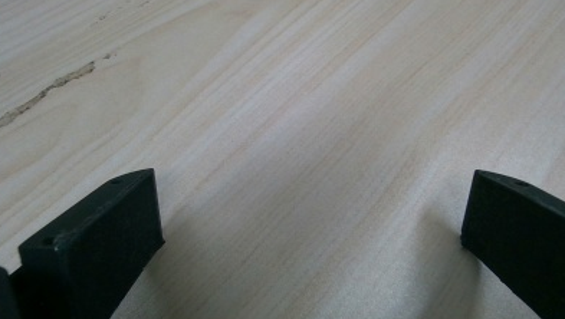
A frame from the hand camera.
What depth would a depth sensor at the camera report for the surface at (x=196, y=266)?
9.3 centimeters.
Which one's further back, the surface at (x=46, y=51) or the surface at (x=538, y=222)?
The surface at (x=46, y=51).
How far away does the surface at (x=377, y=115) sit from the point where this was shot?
11.7 centimeters.
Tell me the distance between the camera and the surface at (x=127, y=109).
11.8 centimeters.
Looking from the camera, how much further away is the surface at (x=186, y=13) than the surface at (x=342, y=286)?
5.2 centimeters.
